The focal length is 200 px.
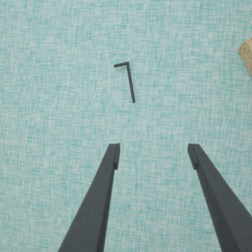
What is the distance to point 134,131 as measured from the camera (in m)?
0.25

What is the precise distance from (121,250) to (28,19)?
33.1 cm

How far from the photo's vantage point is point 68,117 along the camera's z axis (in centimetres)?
27.2

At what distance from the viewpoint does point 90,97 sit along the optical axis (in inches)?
10.46

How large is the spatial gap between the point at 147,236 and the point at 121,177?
78mm

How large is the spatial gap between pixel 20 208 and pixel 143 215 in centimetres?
17.0

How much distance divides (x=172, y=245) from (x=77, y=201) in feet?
0.43

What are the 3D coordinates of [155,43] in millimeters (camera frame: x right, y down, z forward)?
(37, -101, 247)

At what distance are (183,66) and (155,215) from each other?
18.5 centimetres

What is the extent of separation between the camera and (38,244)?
281 mm

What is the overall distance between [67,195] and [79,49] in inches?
7.64

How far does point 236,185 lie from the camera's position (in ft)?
0.74

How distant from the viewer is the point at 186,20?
0.782 feet

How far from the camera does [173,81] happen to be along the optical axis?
0.793 feet

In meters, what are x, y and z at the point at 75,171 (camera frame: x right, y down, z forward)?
(-0.065, 0.059, 0.270)

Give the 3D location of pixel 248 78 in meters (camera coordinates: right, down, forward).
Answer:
(0.141, -0.055, 0.222)

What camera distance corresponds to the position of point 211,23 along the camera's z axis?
232mm

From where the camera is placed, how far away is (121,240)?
0.26 m
